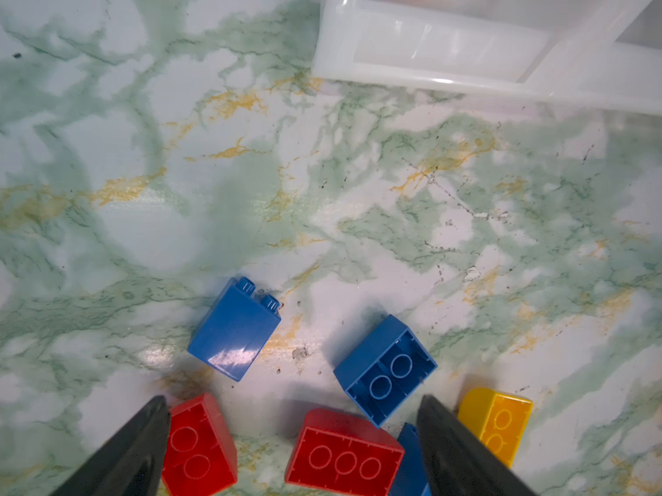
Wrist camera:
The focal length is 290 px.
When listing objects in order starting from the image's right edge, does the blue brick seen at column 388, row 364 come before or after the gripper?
before
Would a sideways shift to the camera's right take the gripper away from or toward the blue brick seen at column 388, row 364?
toward
